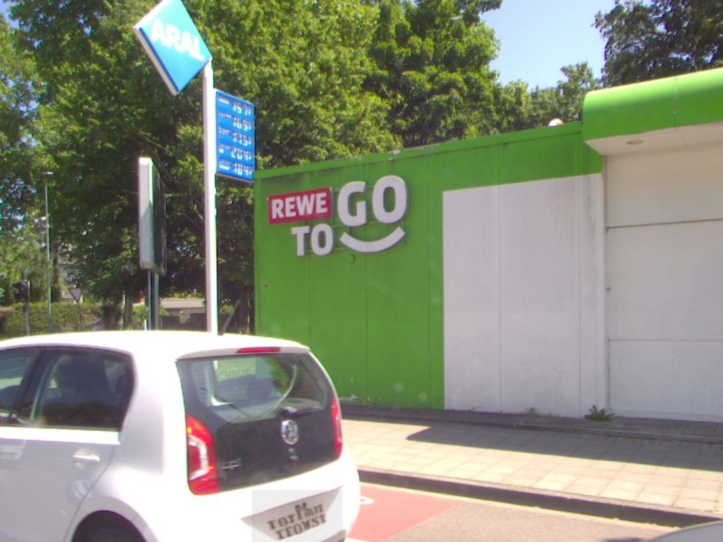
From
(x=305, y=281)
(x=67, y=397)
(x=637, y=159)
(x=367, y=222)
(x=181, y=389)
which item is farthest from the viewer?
(x=305, y=281)

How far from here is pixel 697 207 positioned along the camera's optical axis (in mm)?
8354

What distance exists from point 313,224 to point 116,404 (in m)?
8.09

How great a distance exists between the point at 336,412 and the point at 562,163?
6132 millimetres

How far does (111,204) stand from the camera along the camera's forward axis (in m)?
24.2

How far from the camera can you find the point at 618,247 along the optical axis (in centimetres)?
885

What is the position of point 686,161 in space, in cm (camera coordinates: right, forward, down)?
(402, 846, -129)

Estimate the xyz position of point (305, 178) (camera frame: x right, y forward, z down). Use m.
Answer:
(-0.92, 11.39, -1.44)

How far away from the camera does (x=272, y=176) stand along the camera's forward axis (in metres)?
11.8

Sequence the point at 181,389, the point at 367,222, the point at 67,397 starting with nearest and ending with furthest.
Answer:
the point at 181,389, the point at 67,397, the point at 367,222

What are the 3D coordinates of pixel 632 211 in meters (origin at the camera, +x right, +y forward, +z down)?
(3.47, 8.73, -0.72)

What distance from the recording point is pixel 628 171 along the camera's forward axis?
8823 millimetres

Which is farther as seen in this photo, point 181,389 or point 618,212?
point 618,212

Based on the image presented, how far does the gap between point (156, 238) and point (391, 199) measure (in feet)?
33.3

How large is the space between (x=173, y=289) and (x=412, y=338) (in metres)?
20.0

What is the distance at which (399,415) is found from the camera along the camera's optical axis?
9.61 m

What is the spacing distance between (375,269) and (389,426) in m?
2.59

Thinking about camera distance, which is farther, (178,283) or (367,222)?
(178,283)

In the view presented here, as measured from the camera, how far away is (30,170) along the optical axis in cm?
4005

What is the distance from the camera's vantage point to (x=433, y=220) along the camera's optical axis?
10.1 m

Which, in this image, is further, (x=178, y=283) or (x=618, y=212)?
(x=178, y=283)

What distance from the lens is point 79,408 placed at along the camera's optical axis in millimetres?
3858

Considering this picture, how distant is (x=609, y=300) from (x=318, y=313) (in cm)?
459
